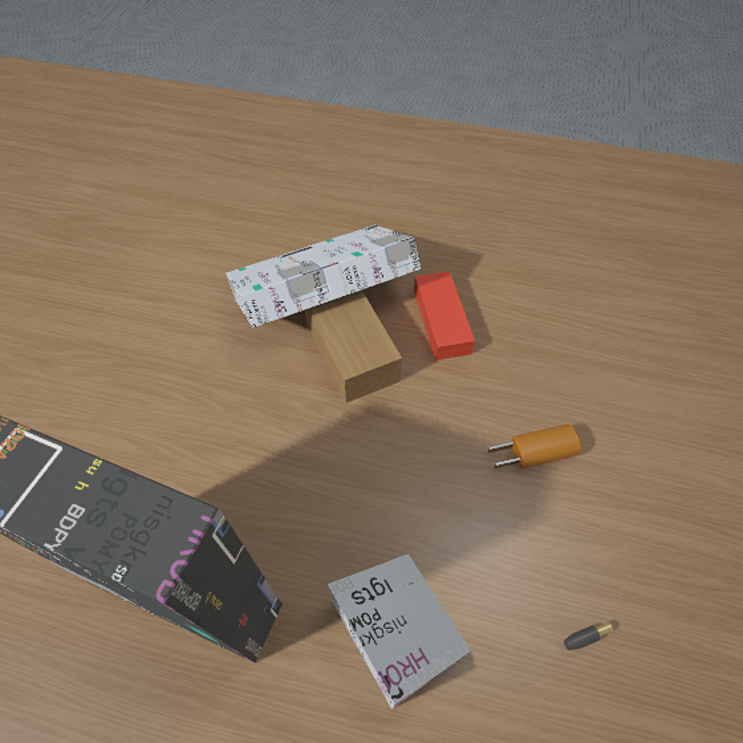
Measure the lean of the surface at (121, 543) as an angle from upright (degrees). 90
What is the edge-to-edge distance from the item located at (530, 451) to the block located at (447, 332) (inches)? 3.3
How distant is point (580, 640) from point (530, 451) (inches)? 4.8
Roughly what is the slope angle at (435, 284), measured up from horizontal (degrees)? 0
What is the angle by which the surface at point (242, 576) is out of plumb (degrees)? 0
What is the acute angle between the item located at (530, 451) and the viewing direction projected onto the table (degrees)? 76
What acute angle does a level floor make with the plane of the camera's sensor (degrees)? 33
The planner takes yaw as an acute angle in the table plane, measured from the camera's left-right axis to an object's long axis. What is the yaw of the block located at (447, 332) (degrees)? 79
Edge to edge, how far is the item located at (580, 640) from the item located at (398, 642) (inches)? 2.2
